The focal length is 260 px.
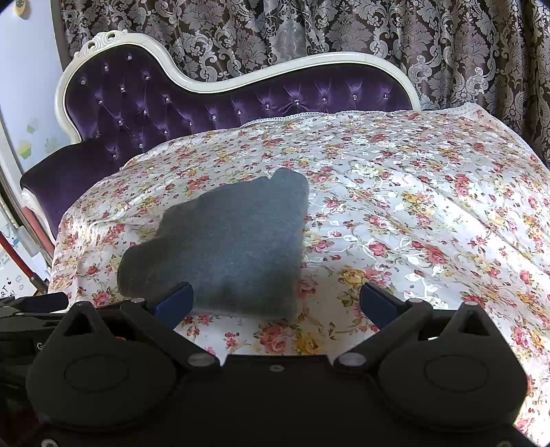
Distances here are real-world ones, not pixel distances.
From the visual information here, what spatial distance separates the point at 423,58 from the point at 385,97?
7.85 inches

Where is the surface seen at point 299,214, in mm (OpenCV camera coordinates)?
(24, -13, 291)

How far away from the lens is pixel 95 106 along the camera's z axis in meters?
0.67

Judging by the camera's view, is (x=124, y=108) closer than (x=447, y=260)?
No

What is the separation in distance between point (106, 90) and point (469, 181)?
107.0 cm

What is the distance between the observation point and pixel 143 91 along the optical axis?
2.376 ft

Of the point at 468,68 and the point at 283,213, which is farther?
the point at 468,68

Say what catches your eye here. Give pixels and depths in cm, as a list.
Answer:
- floral cover (412, 224): 32.4 cm

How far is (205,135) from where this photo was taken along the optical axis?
2.367 feet

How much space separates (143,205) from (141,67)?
0.60 m

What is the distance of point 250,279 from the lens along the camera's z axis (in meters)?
0.22

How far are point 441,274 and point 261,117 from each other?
715 mm

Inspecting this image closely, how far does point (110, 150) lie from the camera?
2.469 feet

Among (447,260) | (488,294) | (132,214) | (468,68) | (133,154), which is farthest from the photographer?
(133,154)

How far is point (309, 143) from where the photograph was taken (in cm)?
54.6

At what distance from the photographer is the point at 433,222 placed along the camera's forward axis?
1.054ft

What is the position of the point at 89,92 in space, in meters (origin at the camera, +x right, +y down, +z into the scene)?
(-0.675, -0.474, 0.635)

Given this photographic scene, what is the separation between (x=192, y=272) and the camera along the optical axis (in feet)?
0.76
